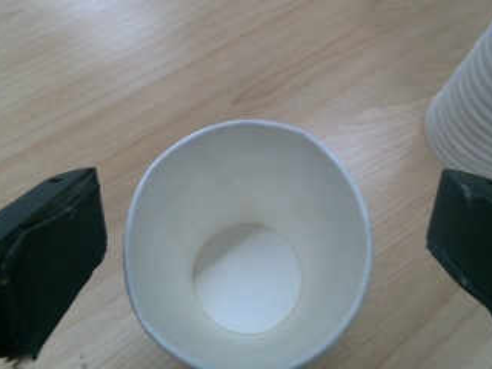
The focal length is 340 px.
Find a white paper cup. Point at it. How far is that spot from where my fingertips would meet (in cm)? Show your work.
Where the fingertips would meet: pixel (275, 190), depth ≈ 11.2 cm
White paper cup: pixel (249, 242), depth ≈ 17.6 cm
Forward = object depth - fingertip depth = 17.6 - 11.2 = 6.4 cm
Right of the fingertips ≈ -0.8 cm
Down from the fingertips ≈ 2.8 cm
Distance = sqrt(forward^2 + right^2 + down^2) = sqrt(6.4^2 + (-0.8)^2 + 2.8^2) = 7.0 cm
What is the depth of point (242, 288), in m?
0.17
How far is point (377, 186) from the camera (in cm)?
18.7
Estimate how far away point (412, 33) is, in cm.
23.8
